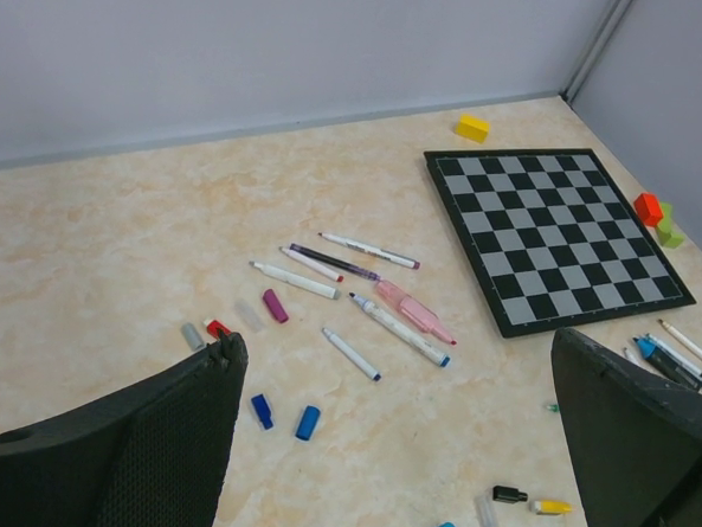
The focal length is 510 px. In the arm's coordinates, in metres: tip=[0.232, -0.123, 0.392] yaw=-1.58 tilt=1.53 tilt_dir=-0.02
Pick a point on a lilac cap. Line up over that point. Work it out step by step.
Lilac cap: at (270, 297)
Where the gripper would land: below the picture
Offset right in the picture ≈ -0.068 m
Offset up in the picture ≈ 0.255 m
Picture right, in the arm's axes = (cos(yaw), sin(yaw)) = (cos(-1.58), sin(-1.58)) = (-0.009, -1.000)
Picture up, in the arm's axes = (-sin(yaw), cos(yaw)) = (1.000, -0.009)
Move = offset right × picture right + offset up × picture up = -0.068 × (-0.009, -1.000) + 0.255 × (1.000, -0.009) = (0.256, 0.066) m
Target = tip + move = (0.232, -0.123) + (0.256, 0.066) = (0.488, -0.057) m
Distance to move = √(0.256² + 0.066²) = 0.264 m
Lined up before the move (within 0.02 m)? 0.264 ≥ 0.02, so no
